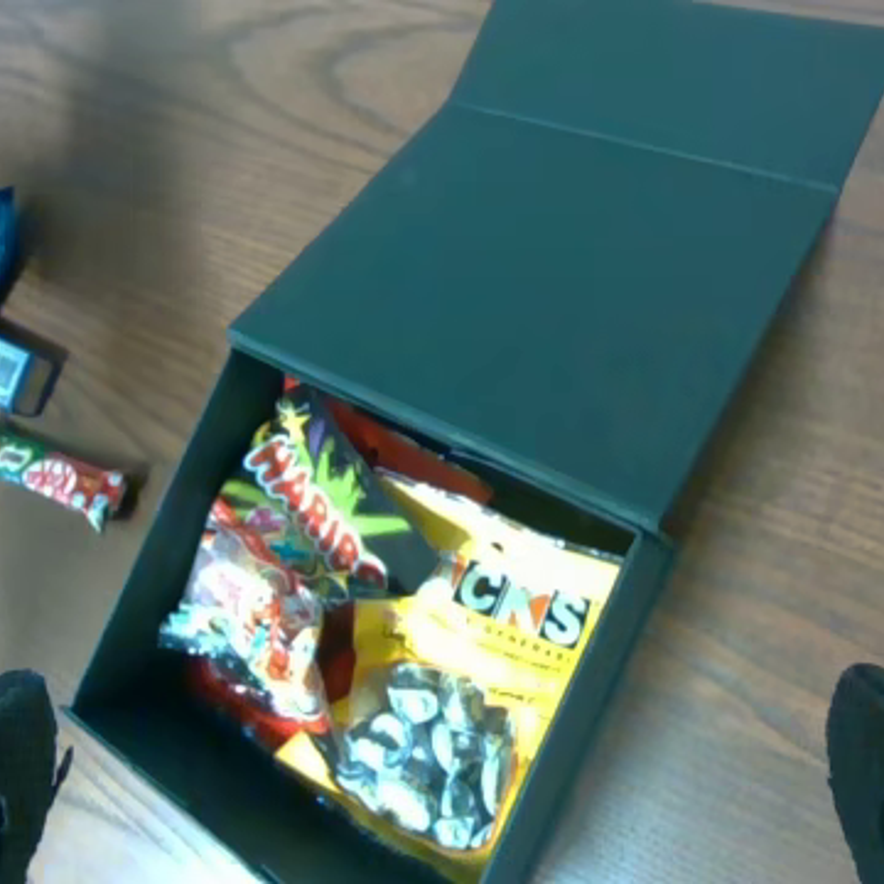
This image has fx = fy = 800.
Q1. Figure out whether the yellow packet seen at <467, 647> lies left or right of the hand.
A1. right

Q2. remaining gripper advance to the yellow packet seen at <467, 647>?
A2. 18.2 cm

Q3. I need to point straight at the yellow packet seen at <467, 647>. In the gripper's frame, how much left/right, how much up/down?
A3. right by 1.4 cm, then down by 13.6 cm

